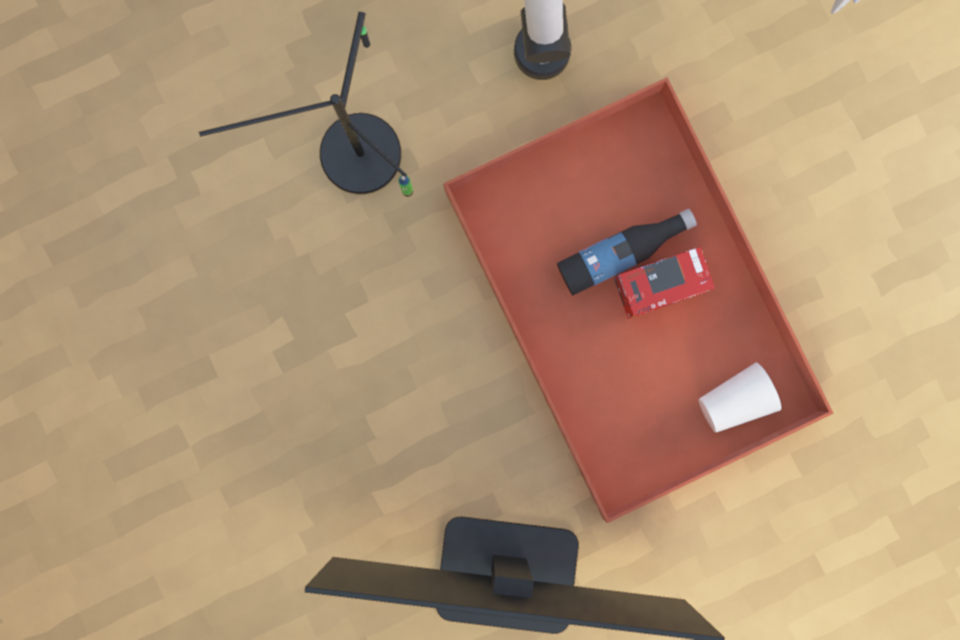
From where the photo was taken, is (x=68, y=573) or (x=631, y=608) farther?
(x=68, y=573)

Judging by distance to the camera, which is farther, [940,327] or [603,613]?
[940,327]

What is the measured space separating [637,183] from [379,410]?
1.862 feet

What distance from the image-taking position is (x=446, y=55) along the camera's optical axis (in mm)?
2235

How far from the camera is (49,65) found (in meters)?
2.232

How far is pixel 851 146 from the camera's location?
7.306 ft

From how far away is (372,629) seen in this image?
217.6 cm

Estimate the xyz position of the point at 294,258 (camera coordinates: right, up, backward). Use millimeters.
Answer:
(-306, 102, -2213)

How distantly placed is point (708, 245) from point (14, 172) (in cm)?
115.6

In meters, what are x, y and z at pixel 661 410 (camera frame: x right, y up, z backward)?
(0.298, -0.148, -2.196)

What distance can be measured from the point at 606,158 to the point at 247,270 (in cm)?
62.2

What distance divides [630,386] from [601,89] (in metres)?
0.496

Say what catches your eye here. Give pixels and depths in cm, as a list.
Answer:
- monitor [510,585]: 190.4 cm
- cup [740,399]: 212.0 cm

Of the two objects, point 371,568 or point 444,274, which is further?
point 444,274

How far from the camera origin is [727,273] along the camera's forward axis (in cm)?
221.0

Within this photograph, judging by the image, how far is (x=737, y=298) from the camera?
2.208 m

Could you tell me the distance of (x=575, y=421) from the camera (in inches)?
86.41

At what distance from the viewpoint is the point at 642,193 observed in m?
2.218
